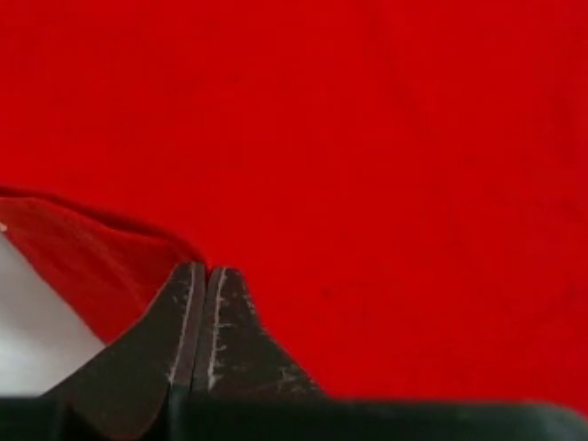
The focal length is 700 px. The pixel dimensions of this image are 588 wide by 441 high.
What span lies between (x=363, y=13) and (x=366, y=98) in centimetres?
4.0

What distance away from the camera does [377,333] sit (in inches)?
13.15

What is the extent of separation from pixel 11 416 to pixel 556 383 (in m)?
0.422

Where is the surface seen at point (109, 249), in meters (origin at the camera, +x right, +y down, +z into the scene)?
(-0.063, 0.010, 0.235)

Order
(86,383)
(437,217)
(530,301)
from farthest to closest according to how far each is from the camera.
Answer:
(530,301)
(437,217)
(86,383)

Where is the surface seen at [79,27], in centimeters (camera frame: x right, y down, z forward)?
(-7.8, -7.0, 24.5)

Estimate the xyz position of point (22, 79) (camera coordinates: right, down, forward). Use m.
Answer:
(-0.095, -0.049, 0.235)

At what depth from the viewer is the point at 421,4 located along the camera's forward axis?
347 mm

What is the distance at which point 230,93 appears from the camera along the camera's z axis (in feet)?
0.929

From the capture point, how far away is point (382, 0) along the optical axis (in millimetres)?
331

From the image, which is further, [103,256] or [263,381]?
[103,256]

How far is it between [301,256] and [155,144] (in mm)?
83

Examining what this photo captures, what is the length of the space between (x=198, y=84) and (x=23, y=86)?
0.225 feet

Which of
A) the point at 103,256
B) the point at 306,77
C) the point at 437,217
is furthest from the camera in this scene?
the point at 437,217

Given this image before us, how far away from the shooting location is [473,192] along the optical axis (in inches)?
14.70

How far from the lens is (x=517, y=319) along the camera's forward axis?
393 mm

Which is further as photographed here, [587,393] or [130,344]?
[587,393]

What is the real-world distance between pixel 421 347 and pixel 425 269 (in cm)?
3.9

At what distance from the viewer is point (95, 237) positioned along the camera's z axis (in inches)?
9.15

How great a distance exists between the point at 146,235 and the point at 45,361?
57mm

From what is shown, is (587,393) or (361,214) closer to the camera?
(361,214)

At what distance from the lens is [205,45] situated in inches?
10.85

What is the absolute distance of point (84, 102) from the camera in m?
0.248
